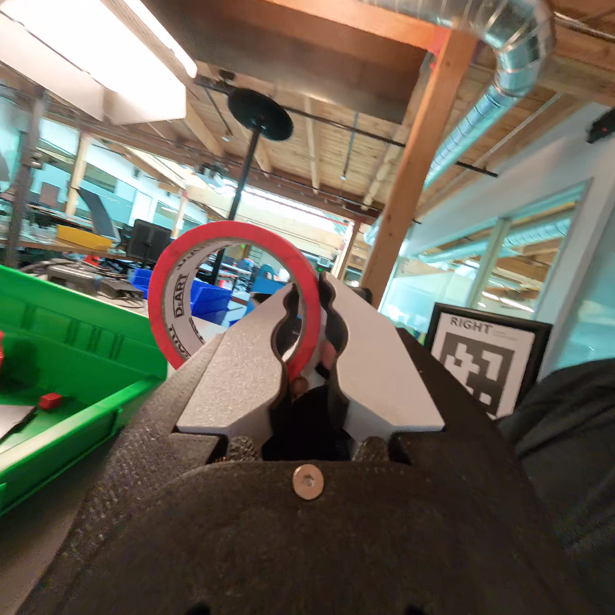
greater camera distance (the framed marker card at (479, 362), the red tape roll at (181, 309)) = The framed marker card.
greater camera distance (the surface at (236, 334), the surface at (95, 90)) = The surface at (95, 90).
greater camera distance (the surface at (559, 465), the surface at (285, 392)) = The surface at (559, 465).
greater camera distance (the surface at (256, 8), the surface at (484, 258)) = The surface at (484, 258).
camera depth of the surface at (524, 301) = 321.8cm.
